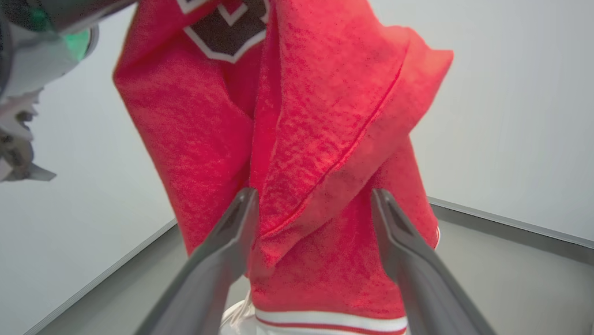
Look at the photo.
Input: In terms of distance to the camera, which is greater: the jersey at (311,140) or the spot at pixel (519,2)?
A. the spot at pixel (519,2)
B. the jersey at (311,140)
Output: A. the spot at pixel (519,2)
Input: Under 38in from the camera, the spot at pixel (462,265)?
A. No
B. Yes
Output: B. Yes
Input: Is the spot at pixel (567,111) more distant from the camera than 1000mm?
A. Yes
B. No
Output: B. No
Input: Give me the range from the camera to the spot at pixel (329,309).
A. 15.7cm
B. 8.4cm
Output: A. 15.7cm
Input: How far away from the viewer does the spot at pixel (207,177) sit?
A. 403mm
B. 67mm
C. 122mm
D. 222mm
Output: C. 122mm
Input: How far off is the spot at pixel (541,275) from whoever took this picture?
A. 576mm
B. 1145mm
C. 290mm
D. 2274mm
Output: A. 576mm
